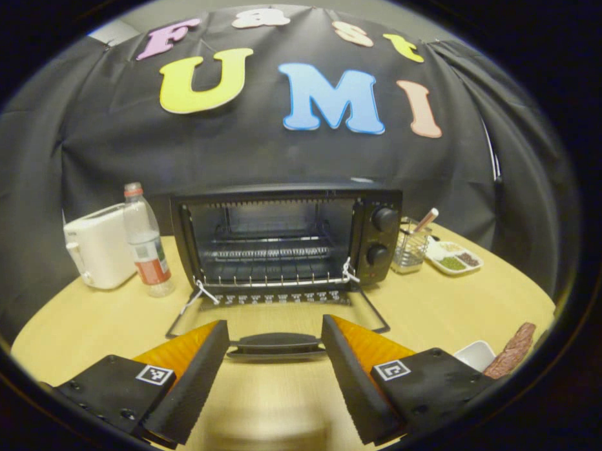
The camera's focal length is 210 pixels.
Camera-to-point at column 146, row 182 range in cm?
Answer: I'd say 53.9 centimetres.
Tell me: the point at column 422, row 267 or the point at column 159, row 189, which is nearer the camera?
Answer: The point at column 422, row 267 is nearer.
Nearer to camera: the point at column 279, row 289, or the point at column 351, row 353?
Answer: That's the point at column 351, row 353.
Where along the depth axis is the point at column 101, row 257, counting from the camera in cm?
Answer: Around 27.1 centimetres.
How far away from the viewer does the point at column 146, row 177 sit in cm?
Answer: Somewhere near 53.2 centimetres.
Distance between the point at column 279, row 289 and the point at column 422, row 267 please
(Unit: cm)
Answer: I'd say 35.3 centimetres.
